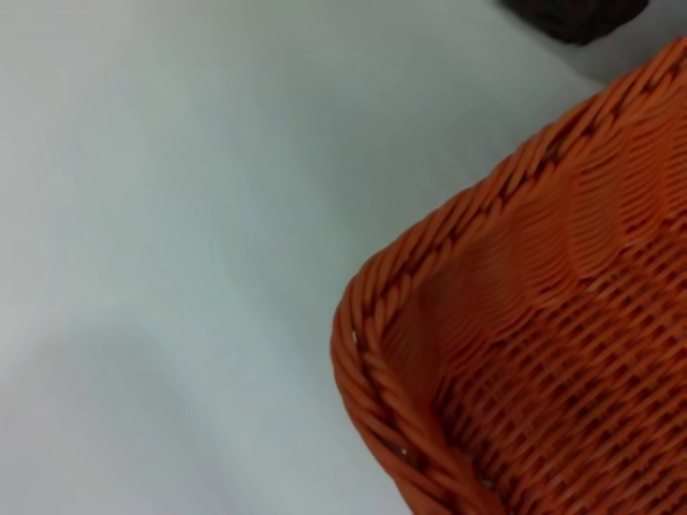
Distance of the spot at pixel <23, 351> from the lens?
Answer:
Roughly 280 mm.
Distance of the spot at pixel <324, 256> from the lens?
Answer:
Roughly 282 mm.
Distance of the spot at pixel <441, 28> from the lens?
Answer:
Roughly 308 mm.
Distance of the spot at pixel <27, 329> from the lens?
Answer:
Roughly 282 mm.
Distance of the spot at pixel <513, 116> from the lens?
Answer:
Roughly 293 mm.
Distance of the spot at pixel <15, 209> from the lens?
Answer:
Roughly 299 mm.
